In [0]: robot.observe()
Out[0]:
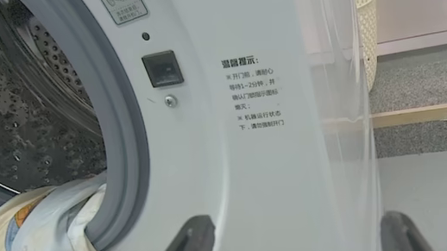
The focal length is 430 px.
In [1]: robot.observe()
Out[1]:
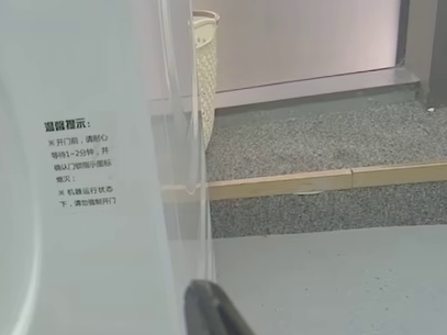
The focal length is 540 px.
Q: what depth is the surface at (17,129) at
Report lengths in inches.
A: It's 10 inches away.
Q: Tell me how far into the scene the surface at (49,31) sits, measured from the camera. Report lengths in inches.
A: 9 inches from the camera.
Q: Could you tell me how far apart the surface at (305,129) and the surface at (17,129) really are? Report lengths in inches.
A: Approximately 37 inches.
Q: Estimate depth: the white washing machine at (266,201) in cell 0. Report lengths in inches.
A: Somewhere near 12 inches.
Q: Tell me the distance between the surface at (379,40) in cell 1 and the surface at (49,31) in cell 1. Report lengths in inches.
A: My estimate is 45 inches.
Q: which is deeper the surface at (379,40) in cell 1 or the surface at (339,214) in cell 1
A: The farther one is the surface at (379,40) in cell 1.
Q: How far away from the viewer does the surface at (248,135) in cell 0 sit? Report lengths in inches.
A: About 11 inches.
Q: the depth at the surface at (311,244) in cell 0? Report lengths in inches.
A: 12 inches from the camera.
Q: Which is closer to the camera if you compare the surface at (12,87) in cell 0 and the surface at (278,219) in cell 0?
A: The surface at (278,219) in cell 0 is closer.
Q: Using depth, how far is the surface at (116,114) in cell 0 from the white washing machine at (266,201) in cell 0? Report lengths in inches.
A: It's about 5 inches.
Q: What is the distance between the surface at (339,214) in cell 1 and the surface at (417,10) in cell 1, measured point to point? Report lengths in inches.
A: Looks like 18 inches.
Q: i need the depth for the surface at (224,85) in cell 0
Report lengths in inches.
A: Its depth is about 11 inches.
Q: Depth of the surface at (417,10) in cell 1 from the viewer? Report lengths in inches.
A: The depth is 48 inches.
